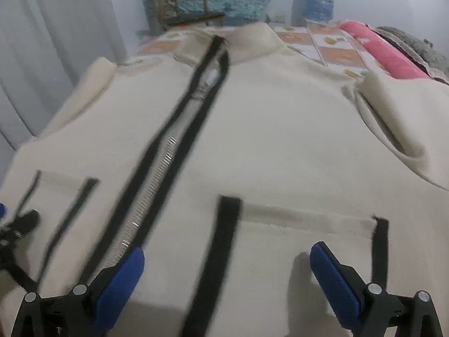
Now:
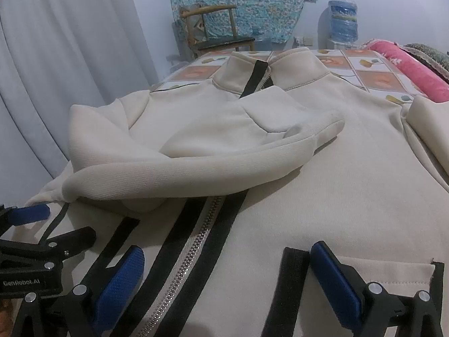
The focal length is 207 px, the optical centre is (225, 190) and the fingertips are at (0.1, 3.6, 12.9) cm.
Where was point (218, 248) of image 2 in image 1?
[162, 199]
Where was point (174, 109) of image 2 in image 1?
[134, 82]
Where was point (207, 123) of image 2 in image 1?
[160, 93]
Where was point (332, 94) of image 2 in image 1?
[284, 66]
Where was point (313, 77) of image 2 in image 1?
[267, 50]
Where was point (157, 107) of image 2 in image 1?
[119, 81]
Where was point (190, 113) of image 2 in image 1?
[149, 85]
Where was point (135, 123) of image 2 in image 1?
[96, 97]
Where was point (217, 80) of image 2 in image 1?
[177, 54]
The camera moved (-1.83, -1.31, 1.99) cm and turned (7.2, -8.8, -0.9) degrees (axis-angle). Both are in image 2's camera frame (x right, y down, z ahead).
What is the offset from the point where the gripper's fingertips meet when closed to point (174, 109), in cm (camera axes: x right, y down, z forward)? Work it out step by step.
Match in image 1: (134, 82)
Lens distortion: too large to triangulate
Estimated depth ≈ 27.3 cm
Right of the camera ≈ -7.4 cm
Down from the camera ≈ -11.5 cm
Offset = (right, down, depth) - fingertips = (-7.4, -11.5, 27.3) - (0.1, 3.6, 12.9) = (-7.5, -15.1, 14.4) cm
Would the fingertips close on that exact spot? no
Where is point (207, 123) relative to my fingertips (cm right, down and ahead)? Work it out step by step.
Match in image 1: (160, 93)
Lens distortion: too large to triangulate
Estimated depth ≈ 18.3 cm
Right of the camera ≈ -1.7 cm
Down from the camera ≈ -6.1 cm
Offset = (right, down, depth) - fingertips = (-1.7, -6.1, 18.3) - (0.1, 3.6, 12.9) = (-1.8, -9.7, 5.4) cm
Would the fingertips close on that exact spot? no
